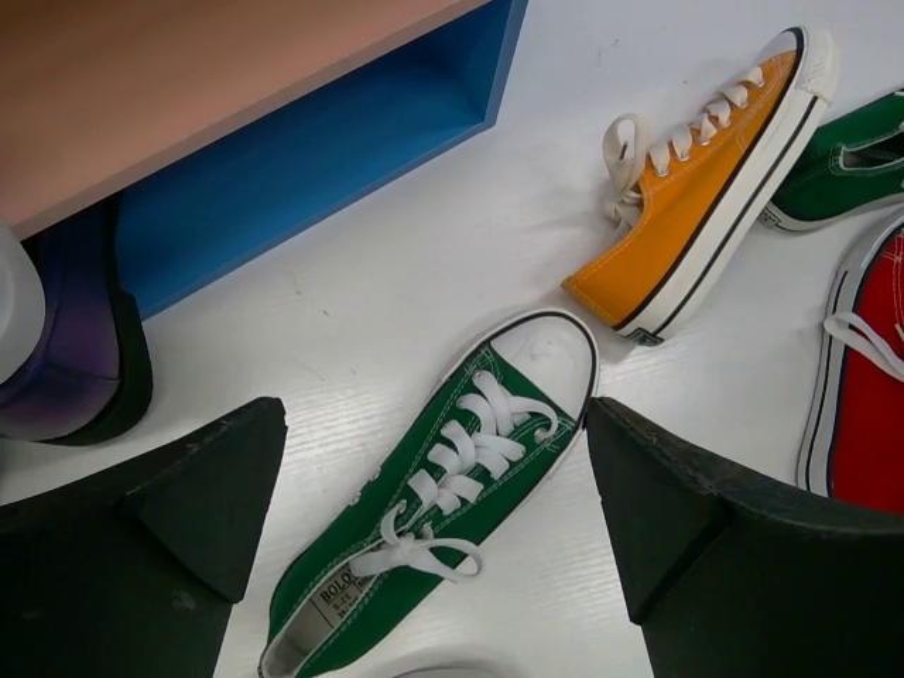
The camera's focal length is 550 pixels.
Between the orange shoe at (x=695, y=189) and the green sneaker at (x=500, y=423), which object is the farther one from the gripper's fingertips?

The orange shoe

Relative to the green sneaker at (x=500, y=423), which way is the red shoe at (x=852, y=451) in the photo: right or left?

Right

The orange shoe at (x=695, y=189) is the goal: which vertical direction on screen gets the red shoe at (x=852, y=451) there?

Up

